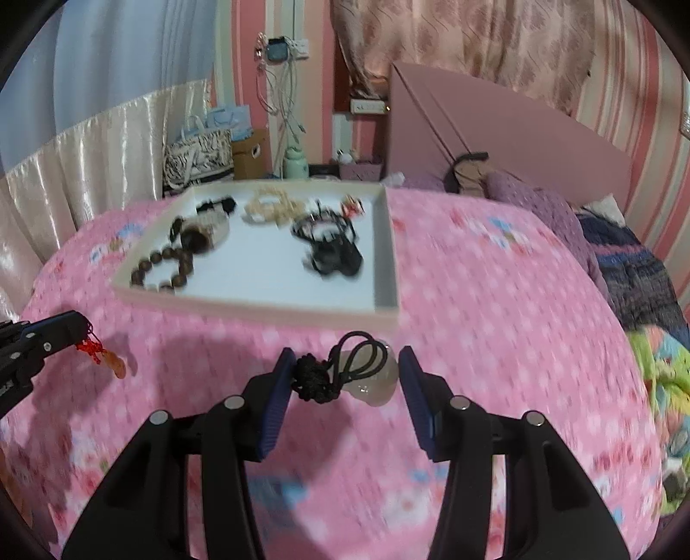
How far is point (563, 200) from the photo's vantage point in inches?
30.62

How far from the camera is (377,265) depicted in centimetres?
30.1

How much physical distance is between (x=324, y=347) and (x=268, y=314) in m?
0.057

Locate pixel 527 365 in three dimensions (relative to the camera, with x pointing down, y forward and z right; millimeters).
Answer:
(81, 206, 177)

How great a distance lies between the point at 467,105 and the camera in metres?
0.875

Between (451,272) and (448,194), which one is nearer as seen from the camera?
(451,272)

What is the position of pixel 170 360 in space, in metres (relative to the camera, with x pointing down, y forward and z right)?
(0.074, 0.204, -0.166)

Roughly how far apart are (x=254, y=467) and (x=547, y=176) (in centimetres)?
162.5

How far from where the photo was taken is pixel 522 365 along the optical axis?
0.677ft

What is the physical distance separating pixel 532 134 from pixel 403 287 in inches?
51.66

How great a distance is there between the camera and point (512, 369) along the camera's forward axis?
0.205m

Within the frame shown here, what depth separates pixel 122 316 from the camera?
232mm

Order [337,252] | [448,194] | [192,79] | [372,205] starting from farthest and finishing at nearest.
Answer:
1. [192,79]
2. [448,194]
3. [372,205]
4. [337,252]

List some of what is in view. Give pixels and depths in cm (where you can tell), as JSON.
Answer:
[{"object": "red-corded orange pendant", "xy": [105, 355]}, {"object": "black knotted cord", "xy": [317, 374]}, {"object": "pale stone pendant", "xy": [375, 380], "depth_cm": 11.3}, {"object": "black cord necklace", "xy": [330, 243]}, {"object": "shallow white tray", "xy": [386, 241]}, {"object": "pink patterned bedspread", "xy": [496, 323], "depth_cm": 24.1}]

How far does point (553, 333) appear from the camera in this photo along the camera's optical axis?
0.229m

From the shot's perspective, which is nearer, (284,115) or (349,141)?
(284,115)

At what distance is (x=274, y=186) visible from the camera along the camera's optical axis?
0.384 meters

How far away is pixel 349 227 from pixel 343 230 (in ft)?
0.034
